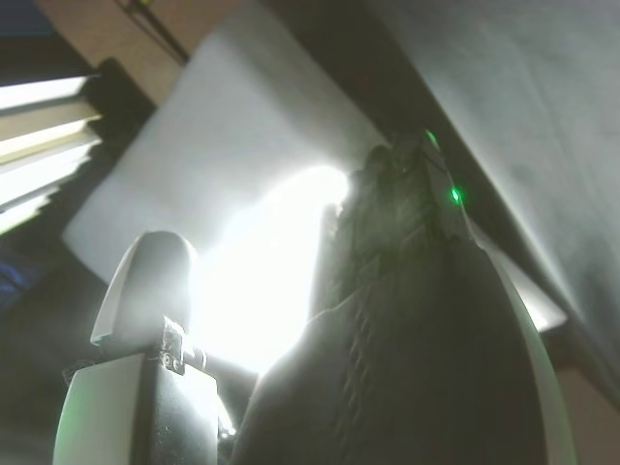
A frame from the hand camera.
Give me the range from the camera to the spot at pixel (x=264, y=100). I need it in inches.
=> I'd estimate 14.7 inches.
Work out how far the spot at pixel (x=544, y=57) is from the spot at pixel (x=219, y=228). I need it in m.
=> About 0.417 meters, straight-line.
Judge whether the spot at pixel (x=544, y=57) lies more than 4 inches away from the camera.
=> yes
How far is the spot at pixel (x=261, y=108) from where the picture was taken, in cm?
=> Somewhere near 37.6 centimeters.
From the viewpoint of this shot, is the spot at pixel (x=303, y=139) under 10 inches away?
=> no
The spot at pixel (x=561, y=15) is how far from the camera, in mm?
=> 150 millimeters or so.
